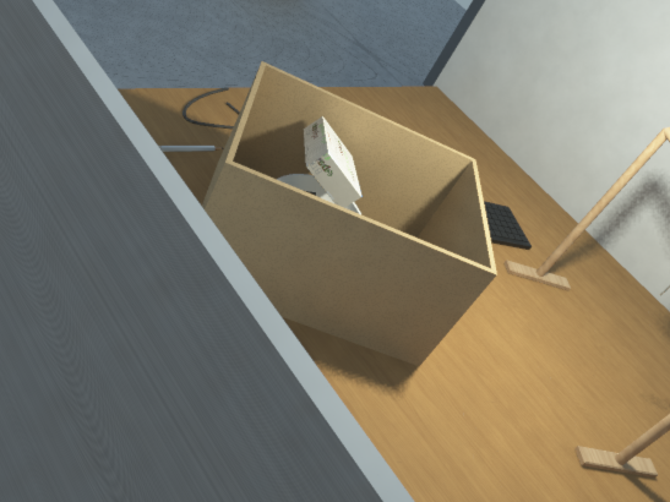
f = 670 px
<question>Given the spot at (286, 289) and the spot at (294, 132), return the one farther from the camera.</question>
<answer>spot at (294, 132)</answer>
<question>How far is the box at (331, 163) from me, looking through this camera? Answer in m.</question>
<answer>0.97</answer>
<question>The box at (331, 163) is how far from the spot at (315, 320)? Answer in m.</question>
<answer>0.23</answer>
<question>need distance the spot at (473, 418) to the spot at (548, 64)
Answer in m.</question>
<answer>1.01</answer>
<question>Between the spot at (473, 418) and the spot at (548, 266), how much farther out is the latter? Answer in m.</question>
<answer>0.34</answer>
